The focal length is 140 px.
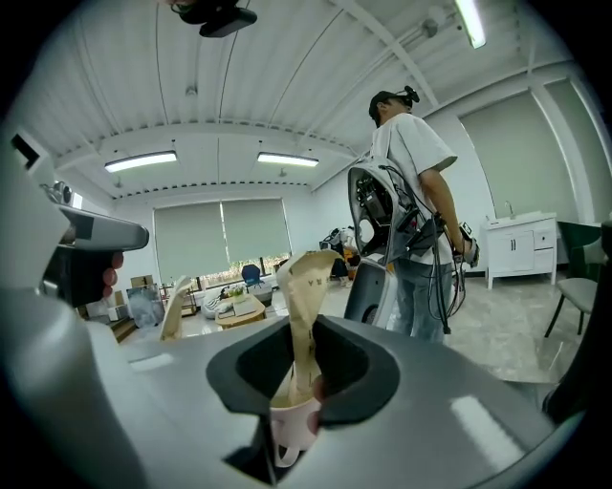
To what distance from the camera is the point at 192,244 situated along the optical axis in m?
2.752

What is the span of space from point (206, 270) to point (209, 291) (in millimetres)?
601

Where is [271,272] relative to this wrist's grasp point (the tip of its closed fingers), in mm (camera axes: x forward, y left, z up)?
(3571, 976, -693)

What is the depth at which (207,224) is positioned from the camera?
9.656 ft

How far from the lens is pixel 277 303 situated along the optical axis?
253.8 centimetres

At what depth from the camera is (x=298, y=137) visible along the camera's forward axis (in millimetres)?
1983

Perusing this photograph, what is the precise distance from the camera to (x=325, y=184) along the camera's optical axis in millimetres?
3716

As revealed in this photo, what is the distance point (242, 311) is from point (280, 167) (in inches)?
113.97

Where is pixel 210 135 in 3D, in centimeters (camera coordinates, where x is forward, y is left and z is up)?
(136.6, 124.4, 139.4)

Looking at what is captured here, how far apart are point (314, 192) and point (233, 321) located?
3.920m

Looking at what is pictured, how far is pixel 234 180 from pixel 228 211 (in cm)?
77.2

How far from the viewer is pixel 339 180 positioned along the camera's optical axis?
129.47 inches

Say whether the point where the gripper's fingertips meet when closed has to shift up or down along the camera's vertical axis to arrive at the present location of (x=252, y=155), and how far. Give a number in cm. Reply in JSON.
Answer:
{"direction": "up", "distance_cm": 166.8}

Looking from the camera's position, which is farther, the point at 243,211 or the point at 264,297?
the point at 243,211

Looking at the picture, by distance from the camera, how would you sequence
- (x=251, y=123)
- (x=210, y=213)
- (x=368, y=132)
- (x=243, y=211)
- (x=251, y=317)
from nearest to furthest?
(x=251, y=317), (x=251, y=123), (x=368, y=132), (x=210, y=213), (x=243, y=211)

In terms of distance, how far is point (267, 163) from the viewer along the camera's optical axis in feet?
8.701

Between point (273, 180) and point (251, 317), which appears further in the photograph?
point (273, 180)

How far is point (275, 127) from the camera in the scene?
5.720 feet

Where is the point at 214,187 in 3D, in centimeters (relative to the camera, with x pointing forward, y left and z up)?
(286.3, 216.5, 131.0)

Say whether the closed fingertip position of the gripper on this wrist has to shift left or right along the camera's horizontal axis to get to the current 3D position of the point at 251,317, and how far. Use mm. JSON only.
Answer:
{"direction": "left", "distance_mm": 474}

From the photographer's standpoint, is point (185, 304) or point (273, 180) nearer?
point (185, 304)

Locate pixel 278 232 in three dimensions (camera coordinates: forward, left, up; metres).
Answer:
(3.809, 0.800, 0.316)

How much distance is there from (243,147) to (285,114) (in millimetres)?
904

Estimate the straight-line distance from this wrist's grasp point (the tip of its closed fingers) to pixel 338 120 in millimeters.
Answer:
2645

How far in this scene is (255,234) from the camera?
3511mm

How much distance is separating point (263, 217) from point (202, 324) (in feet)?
8.950

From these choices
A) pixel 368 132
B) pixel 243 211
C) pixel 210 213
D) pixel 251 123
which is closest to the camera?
pixel 251 123
